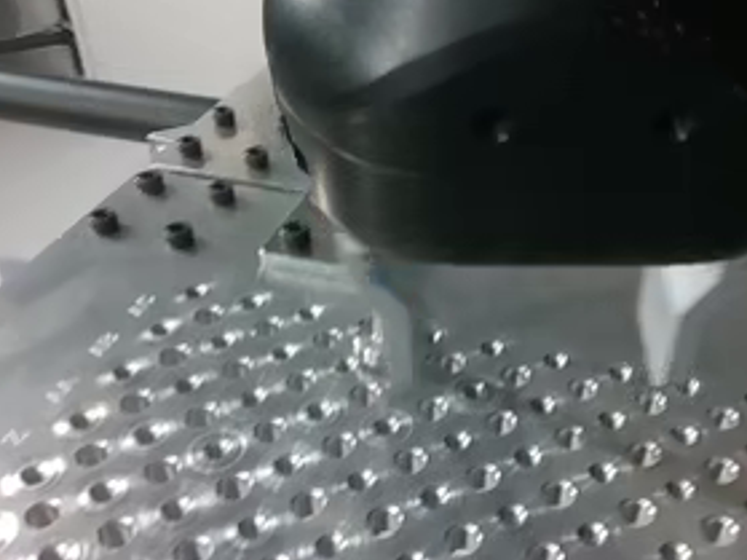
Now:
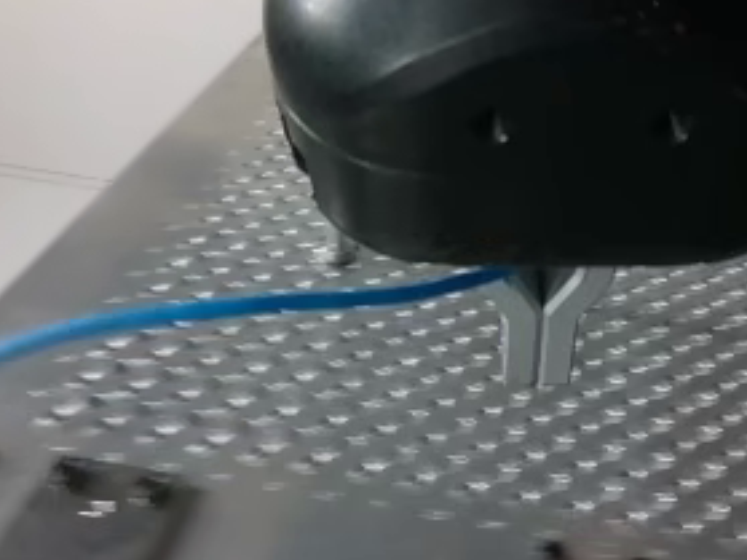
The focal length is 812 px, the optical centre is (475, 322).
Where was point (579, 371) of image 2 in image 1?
out of view
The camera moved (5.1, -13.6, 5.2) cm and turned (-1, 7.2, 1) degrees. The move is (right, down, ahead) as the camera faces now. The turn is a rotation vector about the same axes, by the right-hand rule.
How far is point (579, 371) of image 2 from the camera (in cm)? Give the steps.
In image 1: out of view, so can't triangulate
Estimated depth ≈ 36.1 cm
